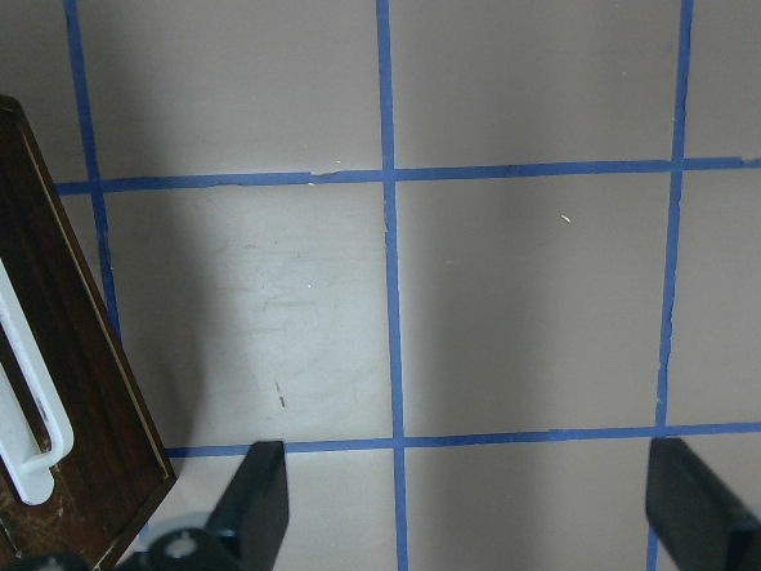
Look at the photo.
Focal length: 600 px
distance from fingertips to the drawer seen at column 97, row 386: 39.7 cm
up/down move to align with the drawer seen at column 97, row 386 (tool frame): down 8.3 cm
